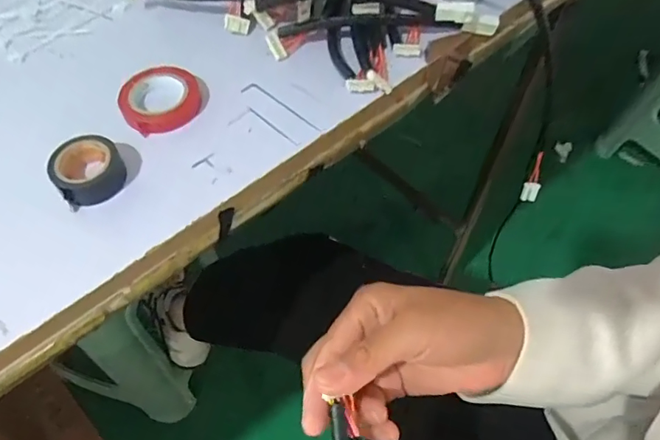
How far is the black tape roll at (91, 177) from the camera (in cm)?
32.5
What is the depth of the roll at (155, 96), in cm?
35.8
